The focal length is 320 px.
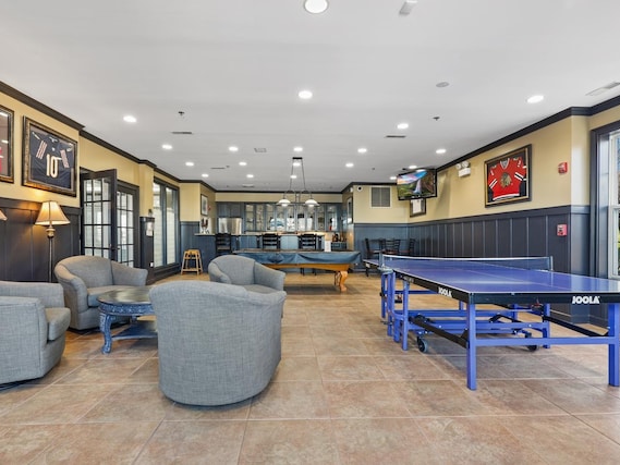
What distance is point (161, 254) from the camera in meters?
8.50

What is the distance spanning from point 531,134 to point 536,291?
3.82 meters

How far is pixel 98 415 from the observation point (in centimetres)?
201

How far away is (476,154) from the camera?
6505 mm

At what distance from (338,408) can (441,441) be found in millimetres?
630

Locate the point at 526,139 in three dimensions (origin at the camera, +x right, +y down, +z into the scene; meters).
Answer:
(3.38, -1.45, 5.20)

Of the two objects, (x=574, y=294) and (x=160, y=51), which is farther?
(x=160, y=51)

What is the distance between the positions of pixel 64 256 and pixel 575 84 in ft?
22.2

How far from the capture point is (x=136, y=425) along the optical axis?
1.91 metres

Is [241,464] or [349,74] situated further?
[349,74]

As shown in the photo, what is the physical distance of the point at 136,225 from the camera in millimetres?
6684

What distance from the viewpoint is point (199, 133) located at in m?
5.14

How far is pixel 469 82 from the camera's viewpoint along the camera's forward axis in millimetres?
3566

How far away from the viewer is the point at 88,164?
524 cm

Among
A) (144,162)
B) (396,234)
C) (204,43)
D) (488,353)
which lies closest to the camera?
(204,43)

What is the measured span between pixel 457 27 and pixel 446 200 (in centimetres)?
563

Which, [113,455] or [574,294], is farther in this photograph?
[574,294]

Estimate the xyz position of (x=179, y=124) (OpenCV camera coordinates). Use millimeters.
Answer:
(-1955, -1608, 4730)

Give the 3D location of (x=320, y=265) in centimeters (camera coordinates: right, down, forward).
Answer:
(20, 63, 623)

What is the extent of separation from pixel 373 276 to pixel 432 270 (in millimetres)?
5477

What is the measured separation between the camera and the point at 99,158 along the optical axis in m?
5.52

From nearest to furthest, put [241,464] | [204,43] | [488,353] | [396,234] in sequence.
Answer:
1. [241,464]
2. [204,43]
3. [488,353]
4. [396,234]

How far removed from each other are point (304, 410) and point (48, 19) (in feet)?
11.2
